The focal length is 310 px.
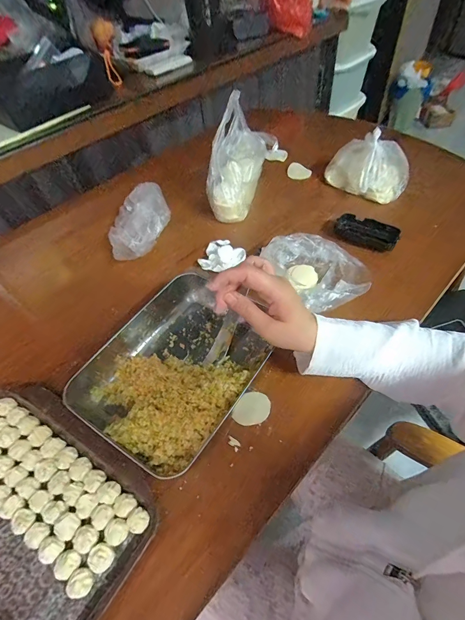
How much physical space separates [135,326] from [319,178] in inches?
20.75

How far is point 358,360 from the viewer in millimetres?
366

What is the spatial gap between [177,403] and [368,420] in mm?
484

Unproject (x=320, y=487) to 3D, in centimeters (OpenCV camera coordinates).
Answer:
(17.1, 34.3, 55.8)

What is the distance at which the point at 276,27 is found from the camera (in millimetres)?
1188

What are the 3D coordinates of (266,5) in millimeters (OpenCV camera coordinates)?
(122, -1021, 1148)

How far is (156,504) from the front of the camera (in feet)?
1.058

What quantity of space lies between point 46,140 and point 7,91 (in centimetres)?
13.3

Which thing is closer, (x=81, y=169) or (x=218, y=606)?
(x=218, y=606)

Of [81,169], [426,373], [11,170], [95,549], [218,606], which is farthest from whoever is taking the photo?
[81,169]

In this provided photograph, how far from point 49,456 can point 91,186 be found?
2.402 feet

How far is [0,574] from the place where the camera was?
0.998ft

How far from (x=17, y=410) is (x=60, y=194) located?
2.040ft

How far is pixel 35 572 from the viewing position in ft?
0.996

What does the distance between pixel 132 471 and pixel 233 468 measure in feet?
0.373

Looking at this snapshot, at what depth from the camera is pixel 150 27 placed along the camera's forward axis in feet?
3.352

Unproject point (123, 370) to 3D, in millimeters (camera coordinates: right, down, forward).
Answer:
(-150, 88, 435)

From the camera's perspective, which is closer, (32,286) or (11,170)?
(11,170)

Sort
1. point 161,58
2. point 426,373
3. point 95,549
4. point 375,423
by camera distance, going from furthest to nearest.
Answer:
1. point 161,58
2. point 375,423
3. point 426,373
4. point 95,549

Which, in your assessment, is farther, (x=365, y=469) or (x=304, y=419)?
(x=365, y=469)

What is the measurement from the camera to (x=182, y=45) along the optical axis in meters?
1.057

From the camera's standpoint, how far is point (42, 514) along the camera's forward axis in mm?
326

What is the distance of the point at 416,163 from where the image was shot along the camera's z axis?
2.155ft
